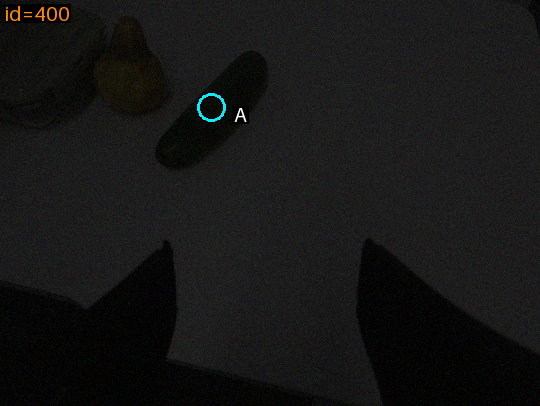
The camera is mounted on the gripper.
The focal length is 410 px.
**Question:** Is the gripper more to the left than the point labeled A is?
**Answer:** no

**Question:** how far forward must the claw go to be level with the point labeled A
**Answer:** 30.5 cm

